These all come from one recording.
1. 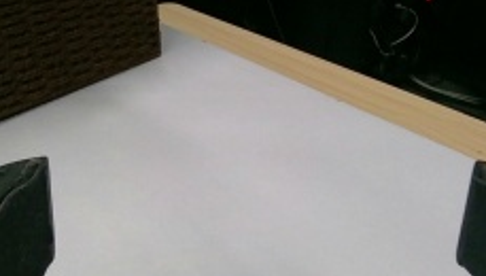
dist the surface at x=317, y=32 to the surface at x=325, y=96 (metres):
1.144
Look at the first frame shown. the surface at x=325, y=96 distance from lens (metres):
0.474
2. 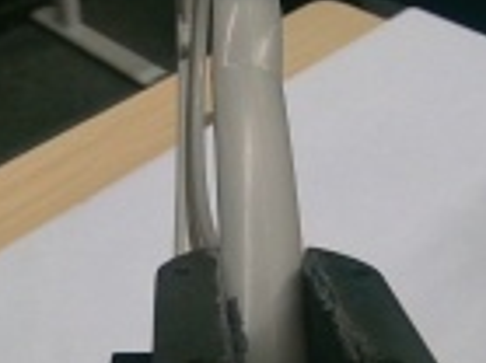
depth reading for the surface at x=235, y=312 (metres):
0.100
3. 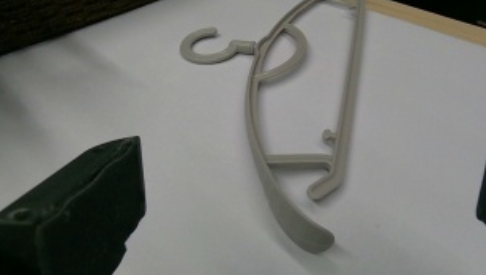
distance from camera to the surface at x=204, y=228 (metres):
0.221
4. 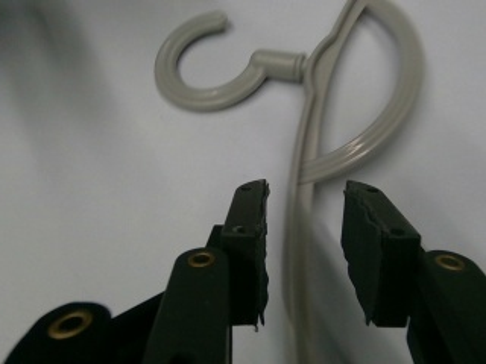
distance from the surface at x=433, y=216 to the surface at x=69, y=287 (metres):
0.150
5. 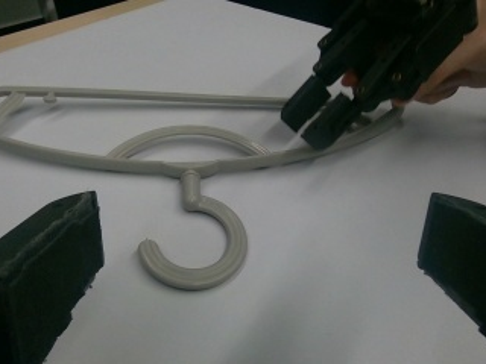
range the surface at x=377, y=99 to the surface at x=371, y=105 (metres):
0.007
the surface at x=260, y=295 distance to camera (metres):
0.183
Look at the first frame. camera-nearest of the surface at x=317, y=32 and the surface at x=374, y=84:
surface at x=374, y=84
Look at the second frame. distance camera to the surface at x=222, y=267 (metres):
0.109
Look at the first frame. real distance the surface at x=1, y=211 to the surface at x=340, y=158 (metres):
0.346
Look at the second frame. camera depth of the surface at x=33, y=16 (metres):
2.197
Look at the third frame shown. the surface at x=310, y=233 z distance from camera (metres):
0.199
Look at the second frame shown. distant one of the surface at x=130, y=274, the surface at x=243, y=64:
surface at x=130, y=274
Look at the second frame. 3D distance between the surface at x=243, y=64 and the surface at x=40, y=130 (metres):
1.711
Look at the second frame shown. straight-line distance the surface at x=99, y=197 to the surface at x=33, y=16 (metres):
1.814
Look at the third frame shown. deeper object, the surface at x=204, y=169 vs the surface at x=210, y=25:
surface at x=210, y=25
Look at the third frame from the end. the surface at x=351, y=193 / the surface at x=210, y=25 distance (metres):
0.274
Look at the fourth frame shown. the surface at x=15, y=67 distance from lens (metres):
0.212
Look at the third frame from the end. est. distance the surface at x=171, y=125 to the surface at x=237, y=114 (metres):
0.056
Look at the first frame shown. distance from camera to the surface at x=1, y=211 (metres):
0.071
